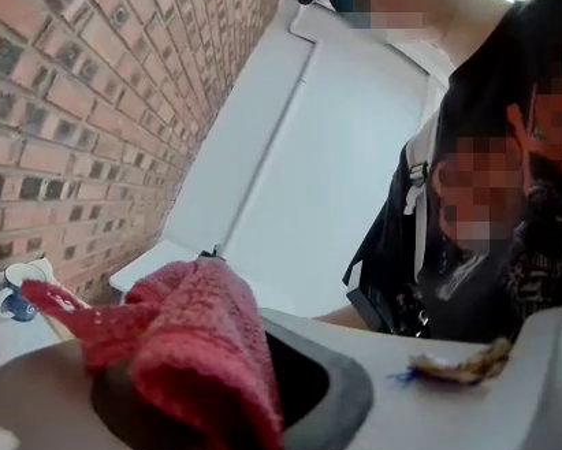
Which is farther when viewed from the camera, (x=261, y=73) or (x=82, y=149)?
(x=261, y=73)

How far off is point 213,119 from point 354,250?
1200mm

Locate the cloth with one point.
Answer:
[200,342]

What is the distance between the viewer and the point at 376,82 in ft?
4.086

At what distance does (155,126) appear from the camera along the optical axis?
0.533 m

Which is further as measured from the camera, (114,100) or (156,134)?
(156,134)

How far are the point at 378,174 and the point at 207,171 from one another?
3.576 ft

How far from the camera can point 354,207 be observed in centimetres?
130.5

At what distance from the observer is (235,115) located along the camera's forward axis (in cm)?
110.5

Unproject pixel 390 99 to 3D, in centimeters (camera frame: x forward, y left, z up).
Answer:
(127.8, -81.7, 87.1)

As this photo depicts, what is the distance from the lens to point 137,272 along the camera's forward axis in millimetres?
624

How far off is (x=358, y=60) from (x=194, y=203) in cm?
150.4

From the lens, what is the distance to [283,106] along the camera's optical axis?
45.39 inches

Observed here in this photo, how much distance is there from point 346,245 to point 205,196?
3.033 ft

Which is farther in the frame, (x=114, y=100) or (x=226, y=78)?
(x=226, y=78)

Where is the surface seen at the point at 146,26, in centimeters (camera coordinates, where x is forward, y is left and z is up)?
(26.6, 27.1, 42.9)

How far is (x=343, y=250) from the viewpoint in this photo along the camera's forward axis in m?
1.327

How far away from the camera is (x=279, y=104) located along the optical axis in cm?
114.7
